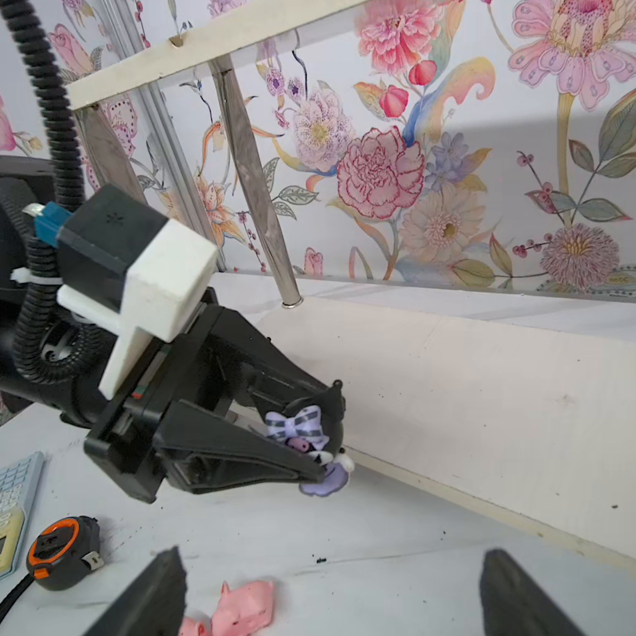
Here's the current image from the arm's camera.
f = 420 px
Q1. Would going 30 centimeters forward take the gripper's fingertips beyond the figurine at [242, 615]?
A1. Yes.

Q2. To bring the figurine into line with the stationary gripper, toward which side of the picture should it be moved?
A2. right

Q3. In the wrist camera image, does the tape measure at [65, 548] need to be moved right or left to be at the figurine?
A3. right

